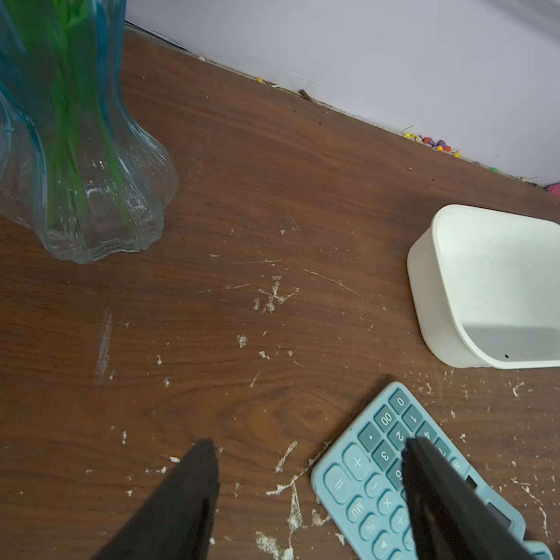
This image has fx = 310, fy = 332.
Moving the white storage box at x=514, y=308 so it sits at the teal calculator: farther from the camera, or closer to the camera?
closer
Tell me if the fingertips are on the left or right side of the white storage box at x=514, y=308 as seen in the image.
left
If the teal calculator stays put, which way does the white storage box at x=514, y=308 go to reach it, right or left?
left
